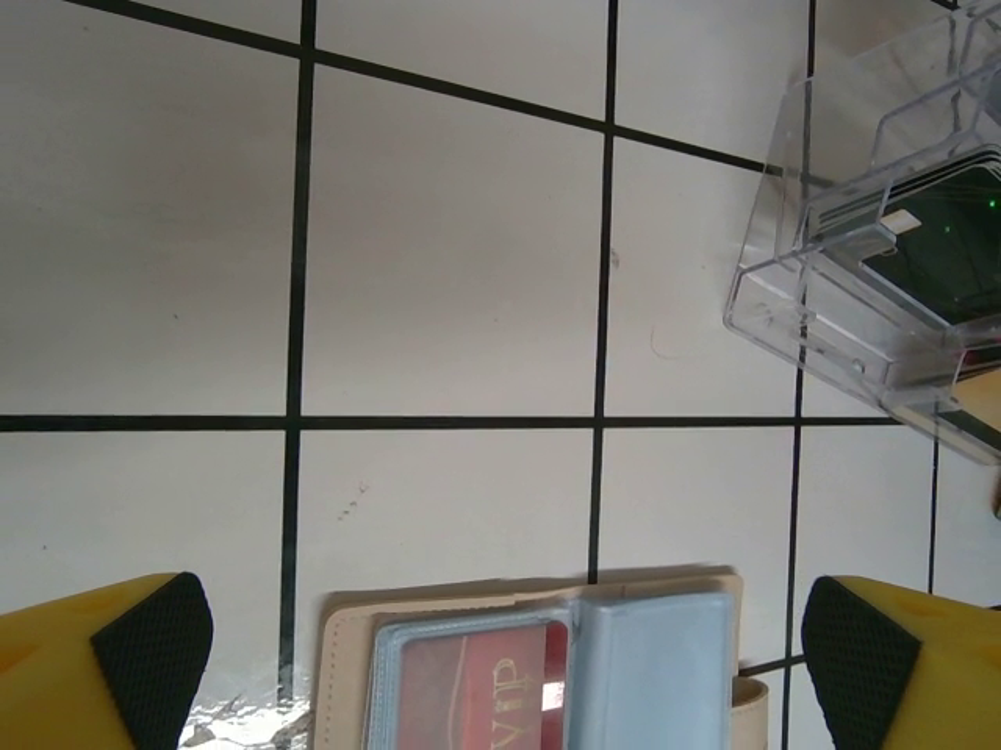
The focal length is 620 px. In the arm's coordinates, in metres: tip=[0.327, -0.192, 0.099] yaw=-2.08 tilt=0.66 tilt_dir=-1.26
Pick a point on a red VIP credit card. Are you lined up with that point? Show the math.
Red VIP credit card: pixel (480, 691)
Going straight down, the gripper lands at: (353, 500)
Offset right in the picture ≈ 0.035 m
Offset up in the picture ≈ -0.057 m
Picture right, in the arm's axes = (cos(yaw), sin(yaw)) = (cos(-2.08), sin(-2.08)) = (-0.487, -0.873)
Picture up, in the arm's axes = (-sin(yaw), cos(yaw)) = (0.873, -0.487)
Move = offset right * picture right + offset up * picture up = 0.035 * (-0.487, -0.873) + (-0.057) * (0.873, -0.487) = (-0.067, -0.003) m
Target = tip + move = (0.327, -0.192) + (-0.067, -0.003) = (0.260, -0.195) m
Distance to move = sqrt((-0.067)^2 + (-0.003)^2) = 0.067 m
Lined up (within 0.02 m)? 0.067 >= 0.02, so no
